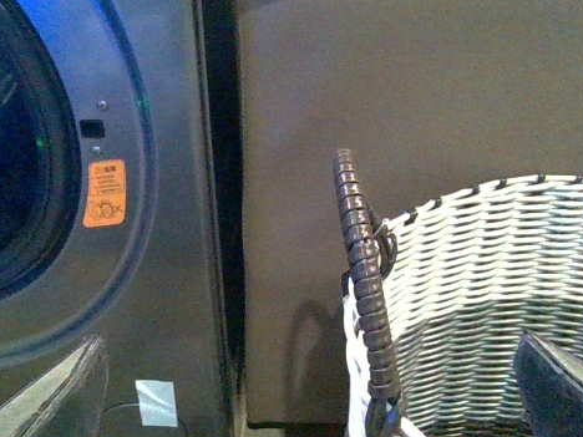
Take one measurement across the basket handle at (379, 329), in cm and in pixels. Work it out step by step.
Physical size ≈ 9.9 cm
Opposite edges: (362, 189), (392, 431)
Size in the image = √((392 - 362)² + (431 - 189)²) = 244 px
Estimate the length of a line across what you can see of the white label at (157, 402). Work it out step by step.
Physical size ≈ 4.0 cm
Opposite edges: (139, 405), (175, 401)
Size in the image = √((175 - 139)² + (405 - 401)²) = 36 px
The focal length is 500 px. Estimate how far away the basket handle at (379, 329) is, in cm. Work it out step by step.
Depth = focal length × physical size / size in the image = 500 × 9.9 / 244 = 20.3 cm
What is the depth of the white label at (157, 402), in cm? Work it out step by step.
Depth = focal length × physical size / size in the image = 500 × 4.0 / 36 = 55.6 cm
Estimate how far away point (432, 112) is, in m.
0.385
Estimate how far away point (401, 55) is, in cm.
36.3
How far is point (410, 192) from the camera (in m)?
0.423
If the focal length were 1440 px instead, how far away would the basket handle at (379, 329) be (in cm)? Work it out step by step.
Depth = focal length × physical size / size in the image = 1440 × 9.9 / 244 = 58.4 cm
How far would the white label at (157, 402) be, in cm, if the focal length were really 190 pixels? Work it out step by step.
Depth = focal length × physical size / size in the image = 190 × 4.0 / 36 = 21.1 cm
